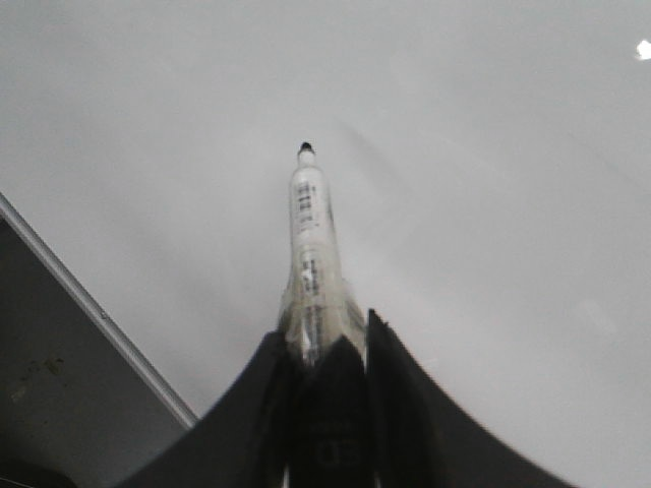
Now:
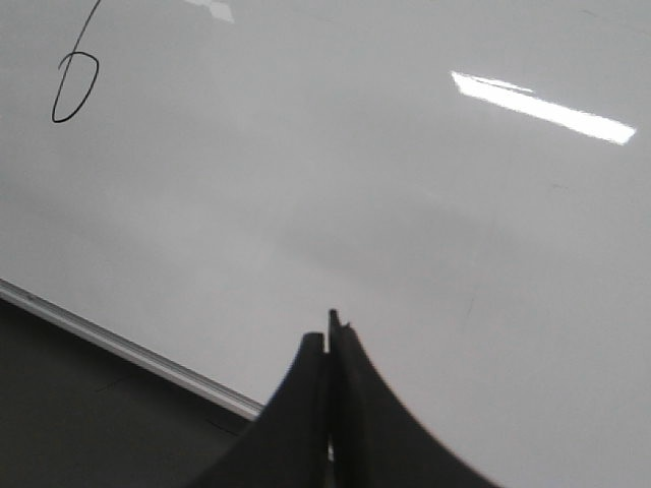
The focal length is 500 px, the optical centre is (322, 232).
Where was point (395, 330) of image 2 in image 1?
out of view
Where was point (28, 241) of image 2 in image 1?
[114, 262]
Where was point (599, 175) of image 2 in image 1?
out of view
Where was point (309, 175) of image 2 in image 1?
[493, 372]
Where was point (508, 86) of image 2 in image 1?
out of view
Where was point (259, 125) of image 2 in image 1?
[442, 272]
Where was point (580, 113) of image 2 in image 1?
out of view
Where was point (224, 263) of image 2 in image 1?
hidden
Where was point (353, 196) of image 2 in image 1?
[551, 433]
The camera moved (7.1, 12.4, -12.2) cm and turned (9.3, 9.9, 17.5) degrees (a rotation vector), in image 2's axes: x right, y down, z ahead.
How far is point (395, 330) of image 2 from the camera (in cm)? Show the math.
Match in image 1: out of view, so can't triangulate
Estimated depth: about 36.0 cm
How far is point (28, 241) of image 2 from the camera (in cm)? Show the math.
Match in image 1: (114, 262)
Lens distortion: small
Corrected for the turn = (114, 262) rotated by (-9.3, -9.9, -17.5) degrees = (30, 435)
Disparity in y = 435 - 241 = 194 px
Pixels from centre = 435 - 232 = 203 px
Depth = (focal length * move down - pixels from centre * move ahead) / disparity = (500 * 12.4 - 203 * (-12.2)) / 194 = (6200 - (-2476.6)) / 194 = 8676.6 / 194 = 44.7 cm
